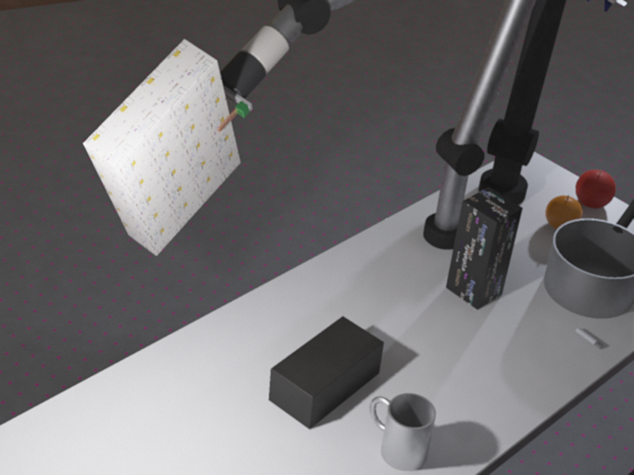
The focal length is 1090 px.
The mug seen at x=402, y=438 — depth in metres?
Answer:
Roughly 1.58 m from the viewpoint.
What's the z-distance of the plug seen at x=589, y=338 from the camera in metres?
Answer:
I'd estimate 1.87 m.
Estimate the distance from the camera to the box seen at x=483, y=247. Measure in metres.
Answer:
Its depth is about 1.84 m.
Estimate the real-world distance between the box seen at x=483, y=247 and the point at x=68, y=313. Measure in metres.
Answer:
Roughly 1.52 m.
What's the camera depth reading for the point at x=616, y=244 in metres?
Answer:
Roughly 2.01 m.
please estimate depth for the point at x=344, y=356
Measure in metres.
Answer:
I'd estimate 1.70 m.
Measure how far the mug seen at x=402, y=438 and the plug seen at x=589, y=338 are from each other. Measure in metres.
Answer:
Estimated: 0.47 m.
